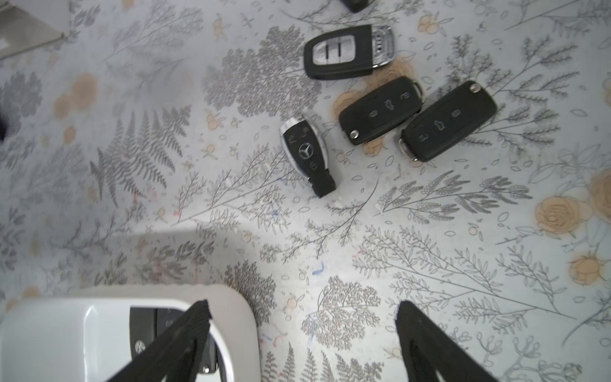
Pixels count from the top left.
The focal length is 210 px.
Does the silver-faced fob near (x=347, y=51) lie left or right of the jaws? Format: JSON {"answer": "right"}
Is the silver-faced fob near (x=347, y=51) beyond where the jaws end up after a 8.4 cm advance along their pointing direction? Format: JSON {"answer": true}
